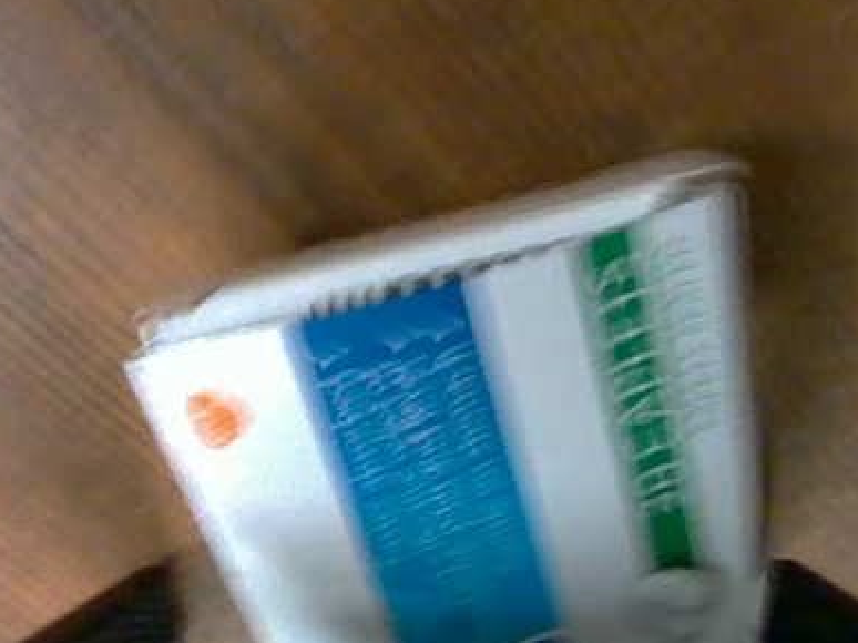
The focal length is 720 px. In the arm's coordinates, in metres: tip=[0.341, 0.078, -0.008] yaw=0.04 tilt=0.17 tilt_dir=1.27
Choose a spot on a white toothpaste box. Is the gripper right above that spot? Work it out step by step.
White toothpaste box: pixel (451, 402)
Where the gripper would land: (465, 578)
Offset right in the image ~ -0.003 m
Offset up in the image ~ 0.040 m
Image right, in the arm's axes = (cos(yaw), sin(yaw)) = (cos(0.04), sin(0.04)) = (0.999, 0.040)
Image up, in the arm's axes = (-sin(yaw), cos(yaw)) = (-0.040, 0.999)
Move = offset right * image right + offset up * image up = -0.003 * (0.999, 0.040) + 0.040 * (-0.040, 0.999) = (-0.005, 0.040) m
Goal = tip + move = (0.341, 0.078) + (-0.005, 0.040) = (0.336, 0.118) m
Distance to move = sqrt((-0.005)**2 + 0.040**2) = 0.040 m
Lined up (within 0.02 m)? 0.040 >= 0.02, so no
